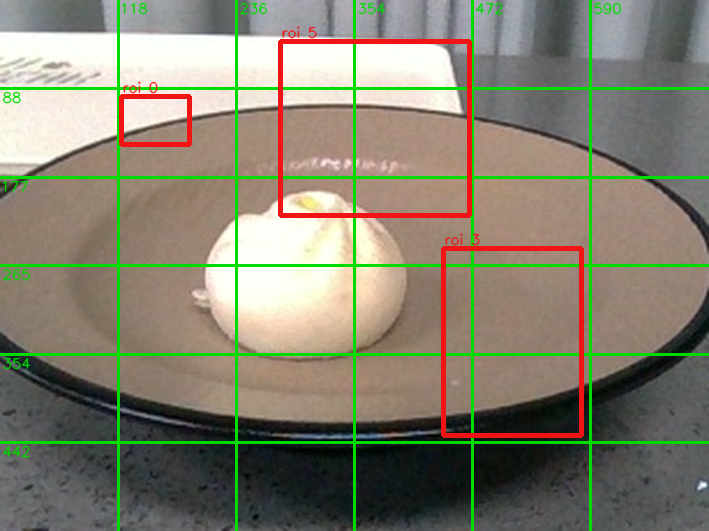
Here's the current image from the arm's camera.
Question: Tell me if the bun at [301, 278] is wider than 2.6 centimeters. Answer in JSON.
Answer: {"result": true}

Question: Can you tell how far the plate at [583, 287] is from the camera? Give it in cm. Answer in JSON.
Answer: {"result_cm": 28.3}

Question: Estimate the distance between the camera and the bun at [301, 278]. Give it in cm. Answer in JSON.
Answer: {"result_cm": 24.7}

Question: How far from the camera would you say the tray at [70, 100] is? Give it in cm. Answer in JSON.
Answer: {"result_cm": 56.7}

